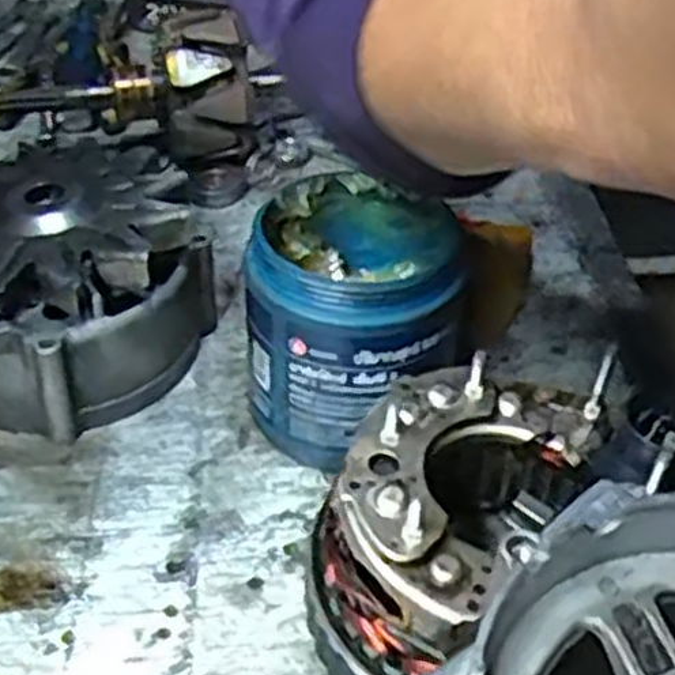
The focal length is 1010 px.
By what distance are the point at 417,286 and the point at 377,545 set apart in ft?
0.37

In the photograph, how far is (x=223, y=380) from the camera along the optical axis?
1.607ft

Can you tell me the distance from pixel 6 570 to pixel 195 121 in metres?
0.28

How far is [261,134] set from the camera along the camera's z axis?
628 mm

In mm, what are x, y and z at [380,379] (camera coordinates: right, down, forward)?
(17, 16, 407)

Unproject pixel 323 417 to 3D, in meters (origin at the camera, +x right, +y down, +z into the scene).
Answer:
(-0.006, 0.033, 0.424)

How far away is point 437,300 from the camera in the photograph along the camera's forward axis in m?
0.40

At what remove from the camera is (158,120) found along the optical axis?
59.9 cm

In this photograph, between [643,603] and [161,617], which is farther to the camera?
[161,617]

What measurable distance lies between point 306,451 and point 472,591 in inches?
5.74

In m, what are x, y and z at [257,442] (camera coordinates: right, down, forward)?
(-0.035, 0.047, 0.458)

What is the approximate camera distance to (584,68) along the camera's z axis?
0.635 ft

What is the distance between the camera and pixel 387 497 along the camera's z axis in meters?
0.32

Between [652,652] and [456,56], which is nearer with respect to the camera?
[456,56]

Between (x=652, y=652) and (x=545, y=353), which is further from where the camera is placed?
(x=545, y=353)

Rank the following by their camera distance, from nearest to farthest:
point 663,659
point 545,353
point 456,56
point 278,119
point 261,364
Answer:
1. point 456,56
2. point 663,659
3. point 261,364
4. point 545,353
5. point 278,119

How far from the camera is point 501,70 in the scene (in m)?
0.22

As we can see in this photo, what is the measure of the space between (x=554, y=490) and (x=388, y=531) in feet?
0.34

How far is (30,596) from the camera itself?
39.6 cm

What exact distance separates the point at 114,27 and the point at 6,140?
16.1cm

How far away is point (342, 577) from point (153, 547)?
0.10 metres

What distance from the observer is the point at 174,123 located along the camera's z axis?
581 mm

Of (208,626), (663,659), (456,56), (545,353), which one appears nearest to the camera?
(456,56)
